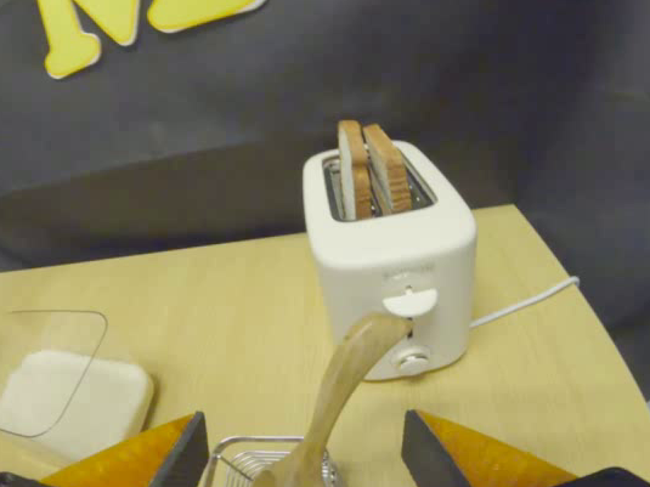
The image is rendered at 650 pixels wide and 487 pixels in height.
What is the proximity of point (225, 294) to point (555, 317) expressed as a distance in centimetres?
39.5

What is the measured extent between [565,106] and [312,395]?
1.529 feet

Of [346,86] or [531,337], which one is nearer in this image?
[531,337]

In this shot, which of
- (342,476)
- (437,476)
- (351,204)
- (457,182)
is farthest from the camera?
(457,182)

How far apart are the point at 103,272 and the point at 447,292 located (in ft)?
1.859

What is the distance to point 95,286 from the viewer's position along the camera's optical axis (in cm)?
57.7

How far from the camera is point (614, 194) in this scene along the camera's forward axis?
43.5cm

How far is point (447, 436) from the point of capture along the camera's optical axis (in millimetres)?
117

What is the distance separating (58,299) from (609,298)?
886 millimetres

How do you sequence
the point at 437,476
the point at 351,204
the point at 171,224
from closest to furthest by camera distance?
the point at 437,476 → the point at 351,204 → the point at 171,224

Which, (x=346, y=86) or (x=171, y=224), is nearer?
(x=346, y=86)

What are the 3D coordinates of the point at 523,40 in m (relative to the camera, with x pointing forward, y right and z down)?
(0.354, 0.222, -0.258)

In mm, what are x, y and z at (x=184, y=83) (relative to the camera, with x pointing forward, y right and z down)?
(434, -167, -226)

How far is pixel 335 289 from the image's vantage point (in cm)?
28.2

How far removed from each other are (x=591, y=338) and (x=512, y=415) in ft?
0.435

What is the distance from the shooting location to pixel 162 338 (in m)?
0.442

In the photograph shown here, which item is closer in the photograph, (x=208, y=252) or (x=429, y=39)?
(x=429, y=39)

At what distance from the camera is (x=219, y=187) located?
53.7 centimetres

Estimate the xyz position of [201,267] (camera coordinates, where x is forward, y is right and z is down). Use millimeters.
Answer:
(568, -181, 38)

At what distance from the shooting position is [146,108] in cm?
46.1

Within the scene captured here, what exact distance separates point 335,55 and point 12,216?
2.259 ft

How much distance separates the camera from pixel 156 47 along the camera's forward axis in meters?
0.406

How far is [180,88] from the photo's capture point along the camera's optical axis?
0.438 metres
